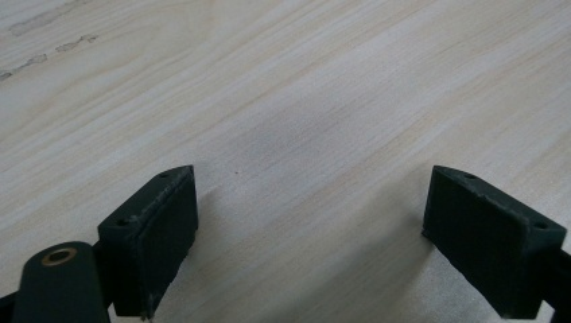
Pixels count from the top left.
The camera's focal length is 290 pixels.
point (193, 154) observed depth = 4.5 in
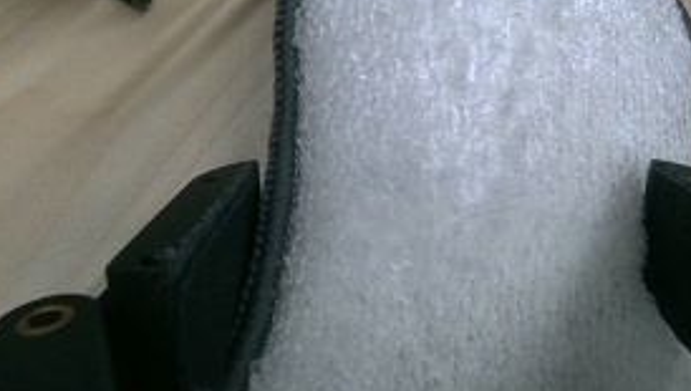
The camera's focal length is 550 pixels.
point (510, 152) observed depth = 3.7 in
